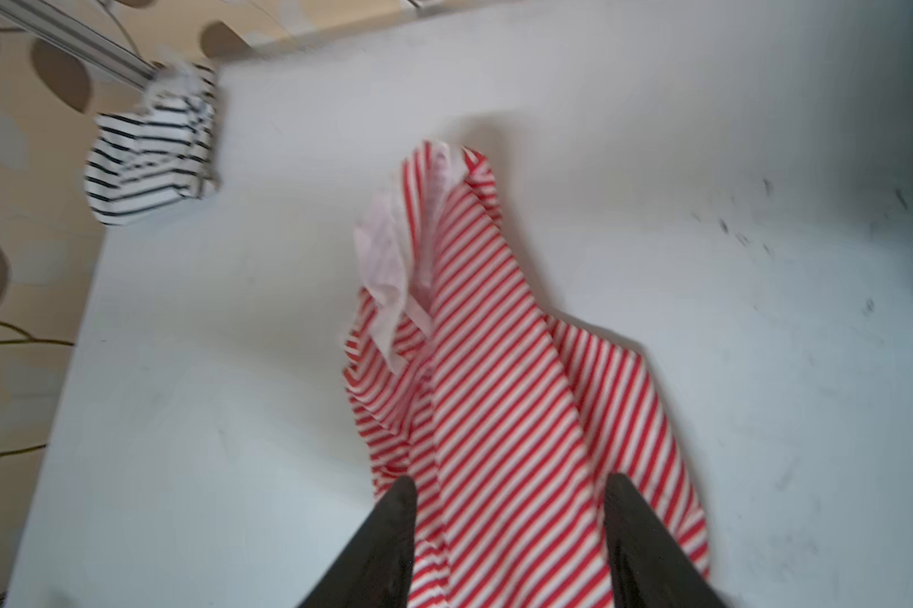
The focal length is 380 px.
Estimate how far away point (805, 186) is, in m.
0.249
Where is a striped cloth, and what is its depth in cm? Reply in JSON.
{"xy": [502, 406], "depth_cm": 26.0}
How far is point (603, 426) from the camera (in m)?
0.255
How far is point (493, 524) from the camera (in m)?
0.247
